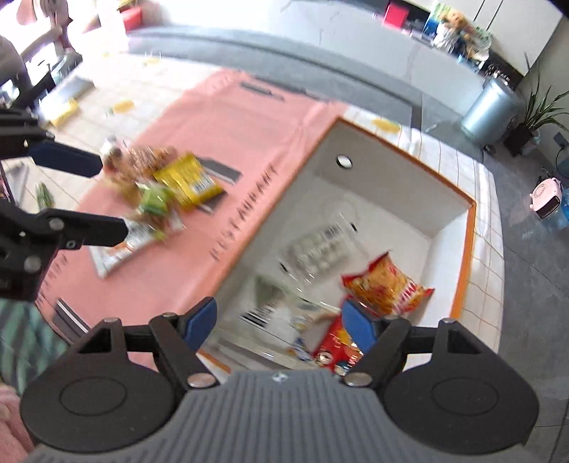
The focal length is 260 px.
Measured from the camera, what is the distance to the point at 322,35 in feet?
4.077

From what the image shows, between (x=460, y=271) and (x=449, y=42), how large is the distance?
1.613 metres

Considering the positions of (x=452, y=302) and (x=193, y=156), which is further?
(x=193, y=156)

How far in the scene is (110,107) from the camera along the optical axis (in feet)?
1.375

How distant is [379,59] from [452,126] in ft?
1.880

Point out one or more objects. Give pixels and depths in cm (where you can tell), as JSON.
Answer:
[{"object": "white packet", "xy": [121, 249]}, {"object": "green bag", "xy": [157, 199], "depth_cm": 29.7}, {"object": "yellow bag", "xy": [189, 182], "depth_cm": 34.8}, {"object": "pink mat", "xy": [228, 142], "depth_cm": 39.7}, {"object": "red snack bag", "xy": [338, 349], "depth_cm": 26.4}, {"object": "orange-yellow snack bag", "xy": [384, 285], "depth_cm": 27.9}]

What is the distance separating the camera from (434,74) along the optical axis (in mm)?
1144

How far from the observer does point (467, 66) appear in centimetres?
101.5

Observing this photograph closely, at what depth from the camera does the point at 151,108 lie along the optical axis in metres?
0.420

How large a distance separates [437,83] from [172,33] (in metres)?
1.777

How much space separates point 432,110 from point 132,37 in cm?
214.3

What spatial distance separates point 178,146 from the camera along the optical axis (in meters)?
0.387

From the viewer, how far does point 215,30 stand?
1.356 metres

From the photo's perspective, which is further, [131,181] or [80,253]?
[131,181]

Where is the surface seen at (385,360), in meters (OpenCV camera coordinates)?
(0.028, 0.032, 0.063)

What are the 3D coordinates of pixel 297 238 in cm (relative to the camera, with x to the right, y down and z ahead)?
(2.1, -0.3, 34.4)

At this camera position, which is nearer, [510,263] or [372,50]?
[510,263]

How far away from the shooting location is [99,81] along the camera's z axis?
460 mm
